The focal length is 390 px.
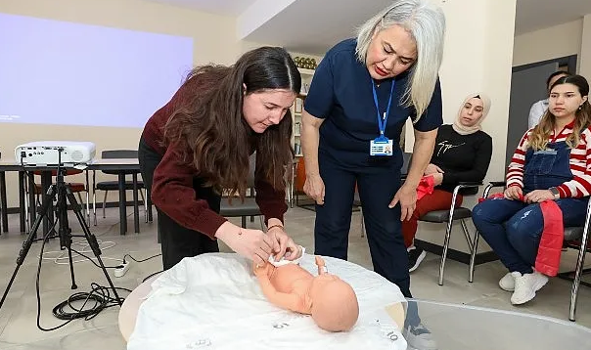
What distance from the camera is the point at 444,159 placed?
2605 millimetres

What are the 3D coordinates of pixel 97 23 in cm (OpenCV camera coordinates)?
(-245, -187, 478)

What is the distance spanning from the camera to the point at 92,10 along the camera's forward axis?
474 cm

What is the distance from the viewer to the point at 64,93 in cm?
467

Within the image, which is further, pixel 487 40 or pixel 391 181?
pixel 487 40

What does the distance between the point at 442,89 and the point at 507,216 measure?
3.30ft

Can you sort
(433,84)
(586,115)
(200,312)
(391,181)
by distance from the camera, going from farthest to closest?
1. (586,115)
2. (391,181)
3. (433,84)
4. (200,312)

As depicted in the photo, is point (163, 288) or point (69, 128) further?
point (69, 128)

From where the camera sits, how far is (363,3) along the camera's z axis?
4.15 m

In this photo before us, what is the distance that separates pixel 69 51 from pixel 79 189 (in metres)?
1.81

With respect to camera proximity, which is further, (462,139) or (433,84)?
(462,139)

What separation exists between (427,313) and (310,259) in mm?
464

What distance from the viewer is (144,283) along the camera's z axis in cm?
110

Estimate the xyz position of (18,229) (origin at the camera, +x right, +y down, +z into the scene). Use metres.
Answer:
(-2.62, 0.51, 3.66)

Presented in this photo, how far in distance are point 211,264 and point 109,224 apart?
11.0 ft

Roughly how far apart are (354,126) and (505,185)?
144cm

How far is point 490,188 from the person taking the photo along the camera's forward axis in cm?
243

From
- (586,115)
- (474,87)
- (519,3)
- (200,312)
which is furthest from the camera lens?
(519,3)

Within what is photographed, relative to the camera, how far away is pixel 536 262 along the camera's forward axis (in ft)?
6.49

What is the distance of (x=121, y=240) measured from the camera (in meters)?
3.31

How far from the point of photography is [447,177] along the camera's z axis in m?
2.44

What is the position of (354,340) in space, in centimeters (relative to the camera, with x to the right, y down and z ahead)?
(12, 35, 81)

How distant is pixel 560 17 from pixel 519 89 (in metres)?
1.01
